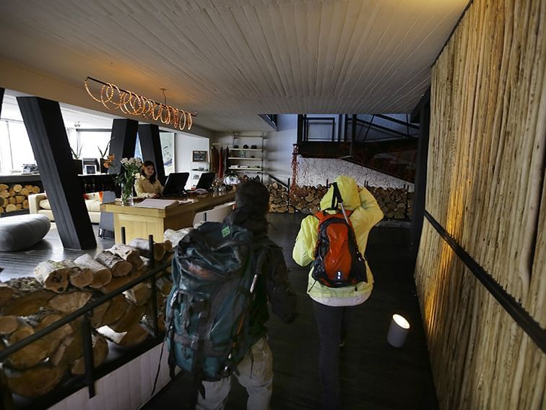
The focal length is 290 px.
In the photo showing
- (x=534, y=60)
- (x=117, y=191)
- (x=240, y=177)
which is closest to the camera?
(x=534, y=60)

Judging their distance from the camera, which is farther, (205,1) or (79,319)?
(205,1)

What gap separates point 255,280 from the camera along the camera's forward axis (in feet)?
3.95

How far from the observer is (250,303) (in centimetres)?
128

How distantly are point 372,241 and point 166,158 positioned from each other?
315 inches

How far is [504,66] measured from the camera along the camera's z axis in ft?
4.54

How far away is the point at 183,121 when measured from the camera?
24.7ft

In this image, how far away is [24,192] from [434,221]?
904 cm

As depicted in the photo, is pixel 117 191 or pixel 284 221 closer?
pixel 117 191

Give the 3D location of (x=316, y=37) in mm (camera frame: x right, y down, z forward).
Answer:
(413, -1584, 2744)

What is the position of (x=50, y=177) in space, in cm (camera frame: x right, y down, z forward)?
(-351, -43, 459)

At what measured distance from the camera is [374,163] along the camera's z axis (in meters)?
8.23

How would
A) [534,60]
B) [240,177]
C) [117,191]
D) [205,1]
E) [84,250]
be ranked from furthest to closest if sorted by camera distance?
[240,177], [117,191], [84,250], [205,1], [534,60]

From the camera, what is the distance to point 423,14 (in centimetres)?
225

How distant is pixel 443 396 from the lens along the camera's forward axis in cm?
181

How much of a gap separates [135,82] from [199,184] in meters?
1.92

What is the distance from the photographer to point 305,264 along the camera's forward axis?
6.00 ft

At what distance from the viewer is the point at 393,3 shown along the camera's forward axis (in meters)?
2.12

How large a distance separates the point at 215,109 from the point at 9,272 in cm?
444

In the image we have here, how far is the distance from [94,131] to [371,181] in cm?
992

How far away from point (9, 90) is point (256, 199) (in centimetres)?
441

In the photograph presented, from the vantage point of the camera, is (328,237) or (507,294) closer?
(507,294)

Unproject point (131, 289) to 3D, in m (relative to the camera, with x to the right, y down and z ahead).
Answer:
(-0.94, 0.56, 1.93)
